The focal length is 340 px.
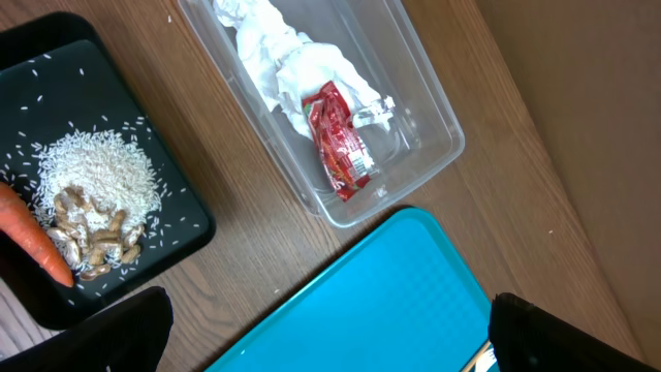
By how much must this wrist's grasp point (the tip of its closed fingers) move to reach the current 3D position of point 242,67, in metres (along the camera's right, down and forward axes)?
(-0.091, -0.155, 0.247)

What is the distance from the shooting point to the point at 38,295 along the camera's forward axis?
334mm

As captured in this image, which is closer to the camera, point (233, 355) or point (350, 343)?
point (233, 355)

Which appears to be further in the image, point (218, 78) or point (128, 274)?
point (218, 78)

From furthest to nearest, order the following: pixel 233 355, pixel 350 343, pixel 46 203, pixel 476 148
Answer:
pixel 476 148, pixel 350 343, pixel 233 355, pixel 46 203

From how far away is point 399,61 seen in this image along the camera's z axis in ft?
1.315

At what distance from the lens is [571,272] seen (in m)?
0.559

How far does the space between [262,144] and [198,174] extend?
83 mm

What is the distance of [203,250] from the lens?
39.2 cm

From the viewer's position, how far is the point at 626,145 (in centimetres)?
43.5

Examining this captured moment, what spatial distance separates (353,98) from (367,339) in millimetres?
313

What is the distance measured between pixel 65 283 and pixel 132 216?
3.59 inches

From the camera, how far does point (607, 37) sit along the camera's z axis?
1.285 feet

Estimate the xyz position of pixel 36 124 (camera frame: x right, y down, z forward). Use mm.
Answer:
(-306, -65, 345)

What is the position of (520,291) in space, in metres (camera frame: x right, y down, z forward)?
(0.297, 0.166, 0.527)

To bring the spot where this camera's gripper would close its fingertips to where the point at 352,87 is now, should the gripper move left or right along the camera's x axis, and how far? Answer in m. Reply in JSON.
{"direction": "right", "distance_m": 0.025}

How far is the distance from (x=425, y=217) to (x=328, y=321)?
0.622 feet

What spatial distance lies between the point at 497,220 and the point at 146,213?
1.589 feet

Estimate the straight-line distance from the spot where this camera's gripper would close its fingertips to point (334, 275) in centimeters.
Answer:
34.9

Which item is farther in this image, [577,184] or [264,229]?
[577,184]

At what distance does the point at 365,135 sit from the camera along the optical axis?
449mm

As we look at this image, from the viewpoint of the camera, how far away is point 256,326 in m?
0.408

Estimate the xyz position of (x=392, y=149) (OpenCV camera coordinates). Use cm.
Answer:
(8.4, -5.2, 46.3)

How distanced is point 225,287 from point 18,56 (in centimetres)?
32.3

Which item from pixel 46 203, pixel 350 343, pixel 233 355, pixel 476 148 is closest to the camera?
pixel 46 203

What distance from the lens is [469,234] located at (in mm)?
501

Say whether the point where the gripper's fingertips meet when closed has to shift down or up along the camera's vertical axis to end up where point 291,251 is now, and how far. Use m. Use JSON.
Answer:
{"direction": "down", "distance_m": 0.048}
